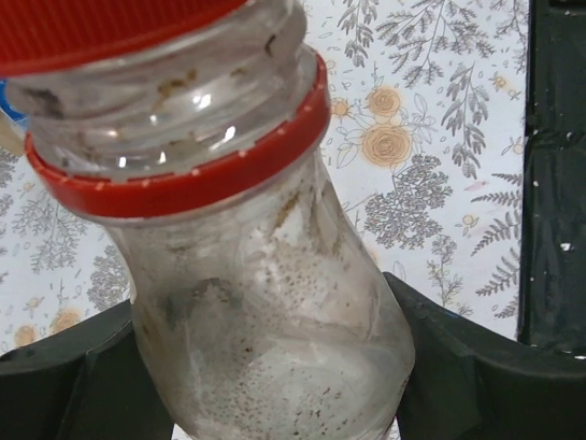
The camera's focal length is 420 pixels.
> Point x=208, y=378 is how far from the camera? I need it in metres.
0.079 metres
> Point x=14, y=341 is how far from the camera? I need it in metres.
0.353 metres
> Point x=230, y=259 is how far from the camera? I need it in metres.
0.070 metres
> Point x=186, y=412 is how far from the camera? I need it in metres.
0.086 metres
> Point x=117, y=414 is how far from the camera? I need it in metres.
0.081 metres
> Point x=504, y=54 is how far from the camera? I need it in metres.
0.366 metres
